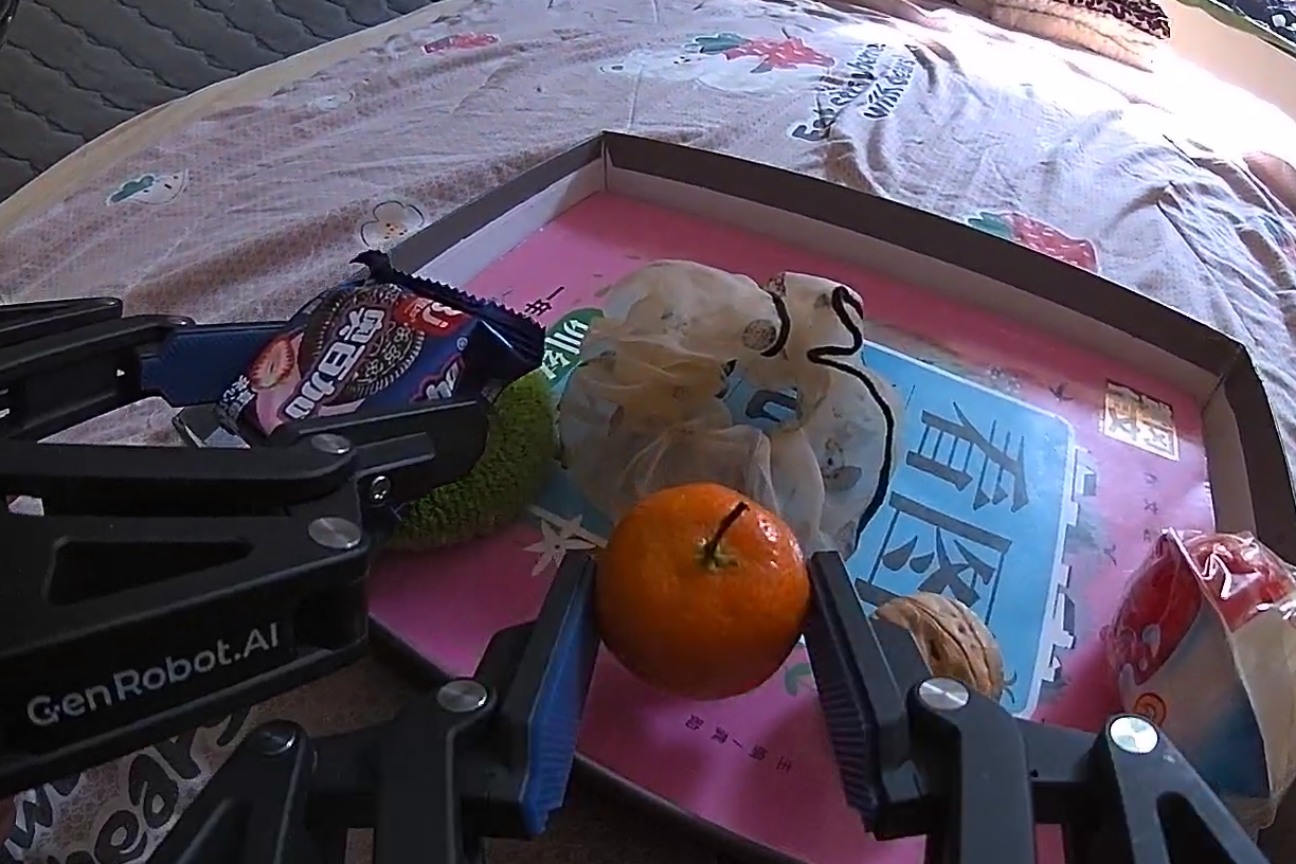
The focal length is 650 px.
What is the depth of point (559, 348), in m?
0.213
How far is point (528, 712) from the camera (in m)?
0.073
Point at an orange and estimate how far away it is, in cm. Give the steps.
Pixel: (702, 592)
Edges: (606, 544), (798, 640)
Span in pixels = √((798 - 606)² + (640 - 544)²) = 215 px
True span ≈ 3.6 cm
Depth = focal length · true span / span in pixels = 650 · 3.6 / 215 = 10.9 cm
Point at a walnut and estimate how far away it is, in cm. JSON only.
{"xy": [955, 641], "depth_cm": 11.2}
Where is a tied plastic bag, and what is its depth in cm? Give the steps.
Pixel: (732, 382)
Edges: (573, 372), (898, 429)
Span in pixels = √((898 - 573)² + (429 - 372)²) = 330 px
True span ≈ 8.1 cm
Depth = focal length · true span / span in pixels = 650 · 8.1 / 330 = 16.0 cm
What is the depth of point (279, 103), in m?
0.389
